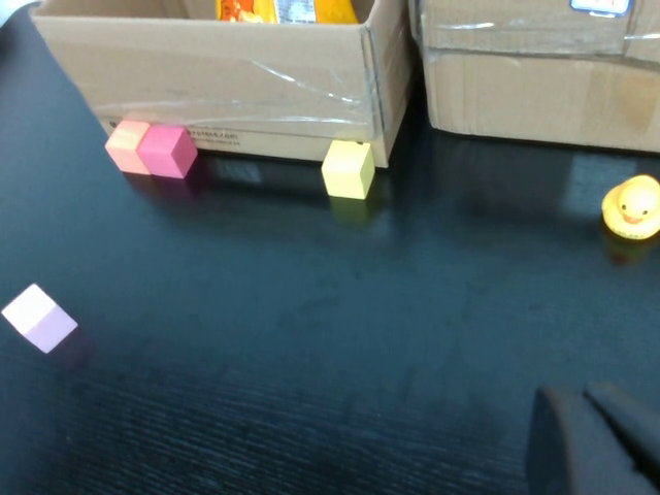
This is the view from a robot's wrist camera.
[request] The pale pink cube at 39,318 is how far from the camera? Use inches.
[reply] 19.9 inches or so.
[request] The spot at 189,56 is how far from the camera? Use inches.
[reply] 20.6 inches or so.
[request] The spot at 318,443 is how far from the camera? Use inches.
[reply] 17.2 inches or so.
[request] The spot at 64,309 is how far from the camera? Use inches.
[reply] 21.3 inches or so.
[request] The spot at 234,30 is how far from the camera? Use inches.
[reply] 19.2 inches or so.
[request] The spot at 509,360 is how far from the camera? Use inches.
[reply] 17.5 inches or so.
